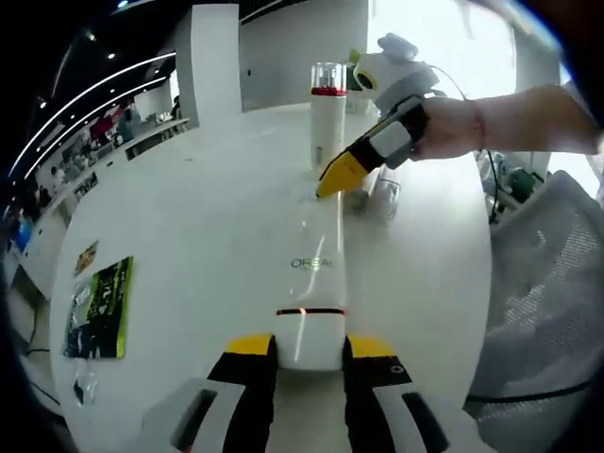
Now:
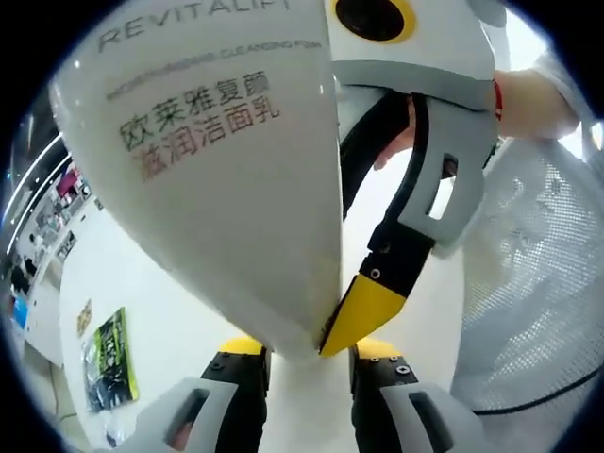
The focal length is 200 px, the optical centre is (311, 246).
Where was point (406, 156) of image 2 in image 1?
[452, 182]
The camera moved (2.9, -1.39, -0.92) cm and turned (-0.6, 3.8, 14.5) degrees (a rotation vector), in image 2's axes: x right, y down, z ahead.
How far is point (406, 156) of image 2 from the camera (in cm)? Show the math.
Same point in image 1: (452, 182)
Lens distortion: too large to triangulate
Depth ≈ 31.3 cm
